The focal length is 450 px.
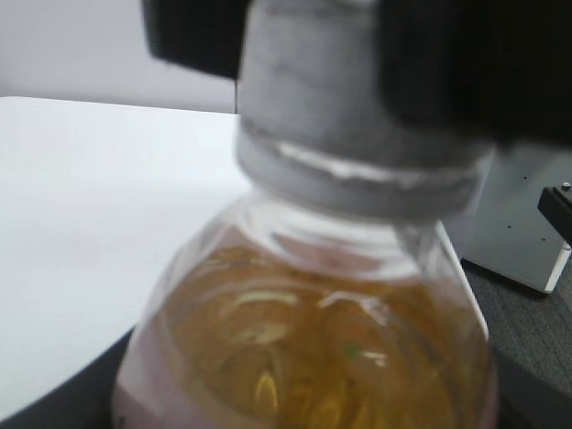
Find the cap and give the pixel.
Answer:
(314,96)

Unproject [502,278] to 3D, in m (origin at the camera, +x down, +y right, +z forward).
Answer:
(0.184, 0.628, 1.324)

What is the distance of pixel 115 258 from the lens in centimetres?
35.6

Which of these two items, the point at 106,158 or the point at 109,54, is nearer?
the point at 106,158

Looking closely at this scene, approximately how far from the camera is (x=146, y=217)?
16.08 inches

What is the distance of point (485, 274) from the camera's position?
4.375ft

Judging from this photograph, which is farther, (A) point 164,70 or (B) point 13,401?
(A) point 164,70

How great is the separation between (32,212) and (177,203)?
12.5 centimetres

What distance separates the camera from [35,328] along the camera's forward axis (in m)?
0.293

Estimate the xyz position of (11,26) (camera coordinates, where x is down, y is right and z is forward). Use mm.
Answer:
(-258, -376, 614)

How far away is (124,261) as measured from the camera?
1.163 ft

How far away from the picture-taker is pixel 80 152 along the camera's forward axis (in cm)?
51.1

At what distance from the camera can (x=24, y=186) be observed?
442 mm

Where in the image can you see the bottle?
(314, 361)

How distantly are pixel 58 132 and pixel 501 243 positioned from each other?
1.133 m

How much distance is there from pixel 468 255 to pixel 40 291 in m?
1.231

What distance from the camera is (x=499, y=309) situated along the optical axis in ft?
3.987

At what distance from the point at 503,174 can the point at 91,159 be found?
103.8cm

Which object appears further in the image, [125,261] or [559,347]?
[559,347]
